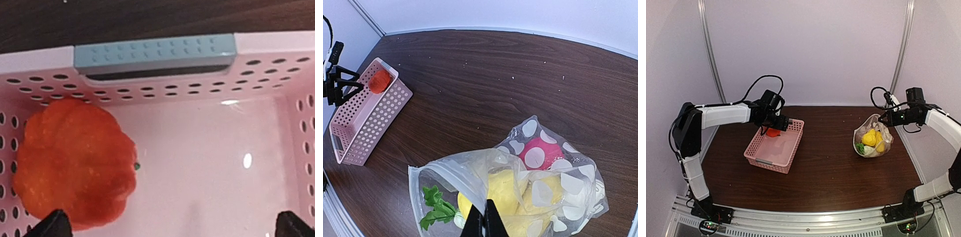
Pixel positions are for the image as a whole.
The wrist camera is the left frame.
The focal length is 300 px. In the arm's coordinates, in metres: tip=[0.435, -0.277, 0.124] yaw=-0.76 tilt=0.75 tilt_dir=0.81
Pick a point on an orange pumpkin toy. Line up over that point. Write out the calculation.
Orange pumpkin toy: at (75, 162)
Where the gripper would land: (173, 201)
Error right in the image ≈ -0.050 m
Error up in the image ≈ 0.025 m
Image right, in the arm's axes = (cos(yaw), sin(yaw)) = (cos(-0.76), sin(-0.76)) = (0.725, -0.689)
Image up, in the arm's axes = (-sin(yaw), cos(yaw)) = (0.689, 0.725)
Move = error right · image right + error up · image up = -0.050 · (0.725, -0.689) + 0.025 · (0.689, 0.725) = (-0.019, 0.053) m
Goal = tip + move = (0.435, -0.277) + (-0.019, 0.053) = (0.416, -0.224) m
Distance to move = √((-0.019)² + 0.053²) = 0.056 m
Lined up before the move (within 0.02 m)? 0.056 ≥ 0.02, so no
